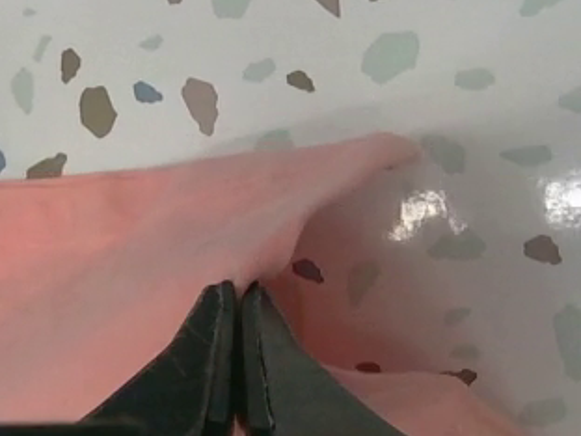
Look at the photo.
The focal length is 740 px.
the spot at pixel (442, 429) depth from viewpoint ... 9 in
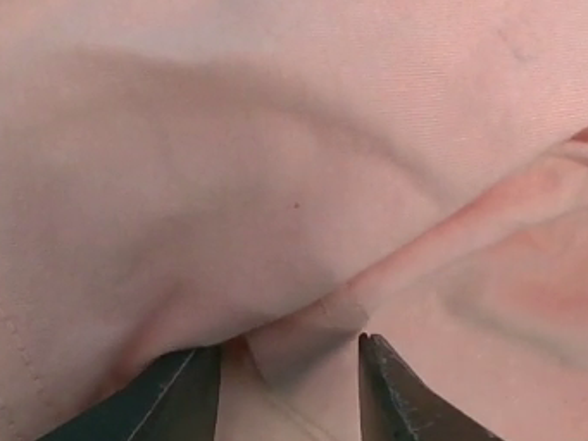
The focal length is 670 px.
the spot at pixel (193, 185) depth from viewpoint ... 5 in
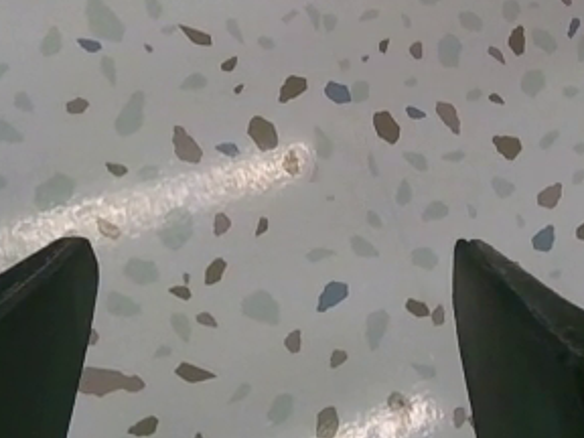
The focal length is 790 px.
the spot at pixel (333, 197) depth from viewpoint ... 16 in
